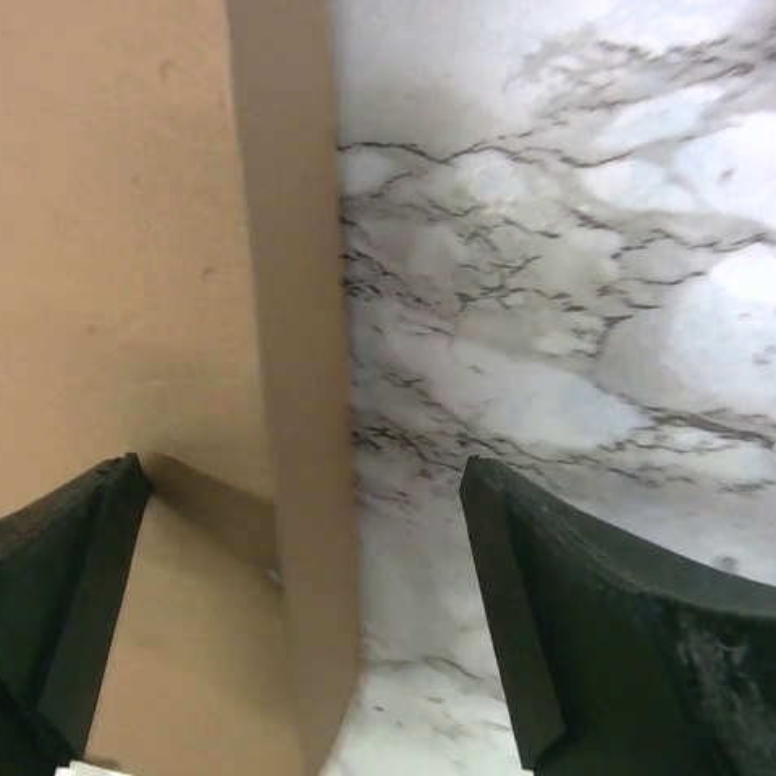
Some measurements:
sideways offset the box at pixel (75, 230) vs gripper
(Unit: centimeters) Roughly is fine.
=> left 5
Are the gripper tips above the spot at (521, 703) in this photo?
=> Yes.
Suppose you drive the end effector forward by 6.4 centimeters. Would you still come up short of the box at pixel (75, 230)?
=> No.
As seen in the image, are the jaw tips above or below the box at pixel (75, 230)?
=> Below.
